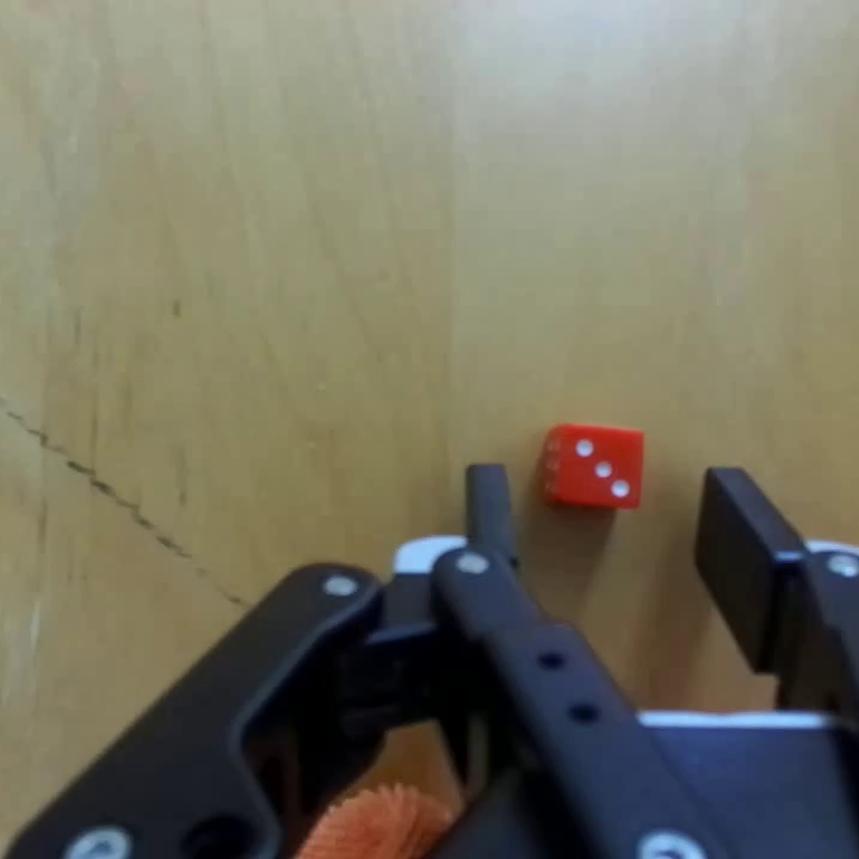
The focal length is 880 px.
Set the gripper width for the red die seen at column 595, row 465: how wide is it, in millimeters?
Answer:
19 mm
